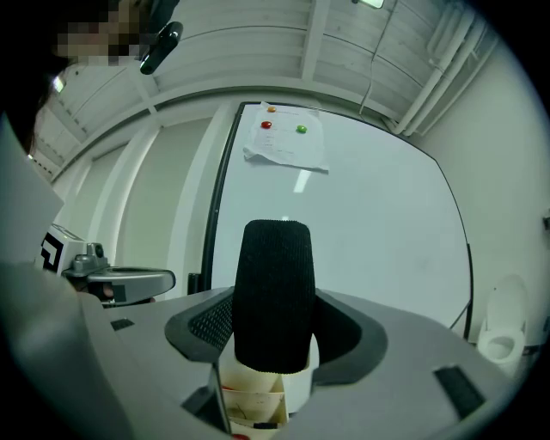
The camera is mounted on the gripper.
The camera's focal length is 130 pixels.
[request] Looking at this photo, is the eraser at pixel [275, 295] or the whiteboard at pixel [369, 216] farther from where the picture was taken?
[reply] It's the whiteboard.
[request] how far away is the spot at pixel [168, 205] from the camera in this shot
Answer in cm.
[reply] About 71.1 cm.
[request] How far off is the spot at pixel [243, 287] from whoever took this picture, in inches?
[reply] Roughly 3.4 in.
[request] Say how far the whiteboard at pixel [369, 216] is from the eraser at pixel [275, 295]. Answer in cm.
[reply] They're about 28.6 cm apart.
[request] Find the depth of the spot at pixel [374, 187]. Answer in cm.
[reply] About 29.0 cm from the camera.
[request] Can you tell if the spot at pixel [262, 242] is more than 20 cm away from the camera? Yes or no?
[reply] no
